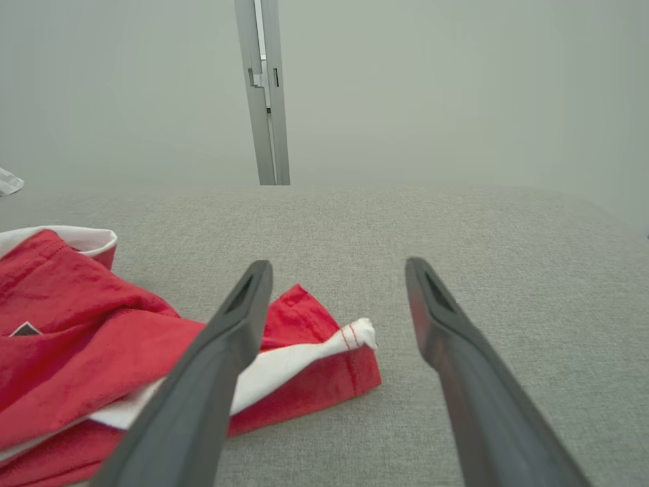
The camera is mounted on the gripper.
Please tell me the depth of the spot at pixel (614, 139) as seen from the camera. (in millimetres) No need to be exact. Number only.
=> 705
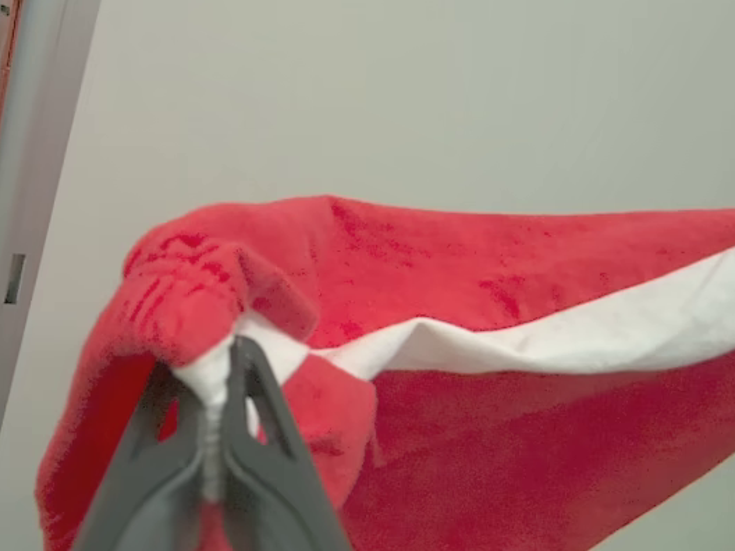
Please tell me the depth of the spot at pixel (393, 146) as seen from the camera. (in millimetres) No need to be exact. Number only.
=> 540
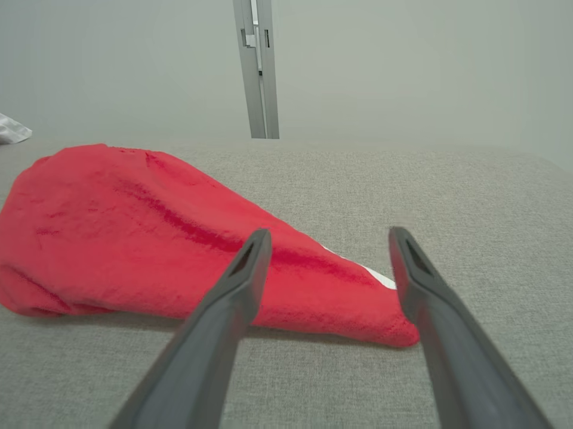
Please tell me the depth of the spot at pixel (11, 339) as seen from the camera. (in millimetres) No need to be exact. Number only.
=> 210
